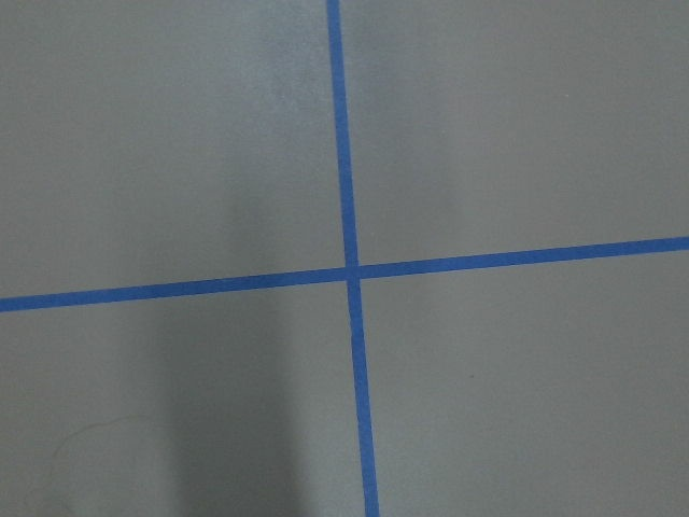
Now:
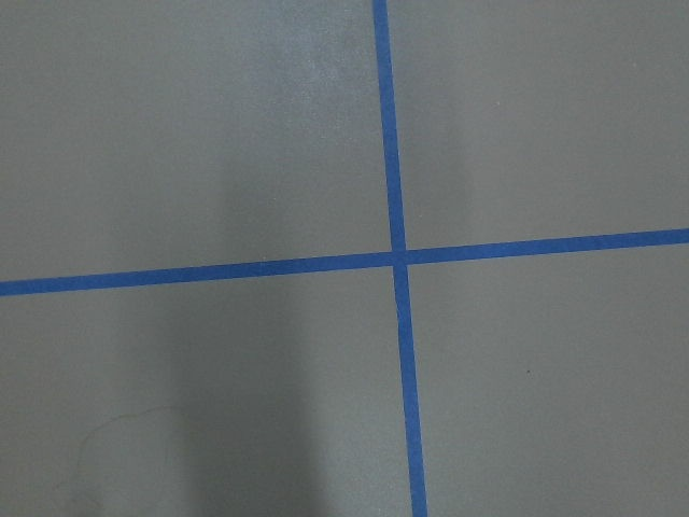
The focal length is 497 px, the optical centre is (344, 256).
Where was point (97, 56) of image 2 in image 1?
[10, 96]
